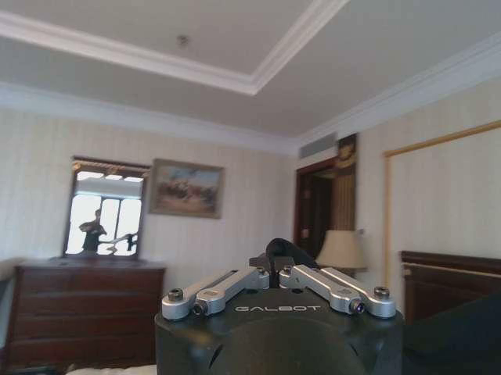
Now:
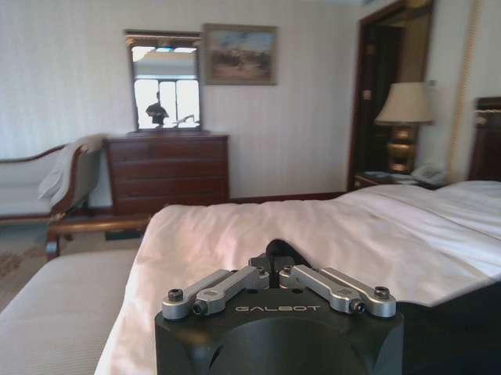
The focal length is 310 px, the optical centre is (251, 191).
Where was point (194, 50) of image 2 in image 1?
[142, 180]
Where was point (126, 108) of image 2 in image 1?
[55, 231]
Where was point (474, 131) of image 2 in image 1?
[403, 281]
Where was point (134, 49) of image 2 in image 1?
[79, 173]
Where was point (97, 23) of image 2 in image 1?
[46, 146]
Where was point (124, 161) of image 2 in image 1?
[35, 293]
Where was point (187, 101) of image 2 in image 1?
[126, 228]
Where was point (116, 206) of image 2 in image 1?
[9, 350]
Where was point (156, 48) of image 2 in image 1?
[103, 175]
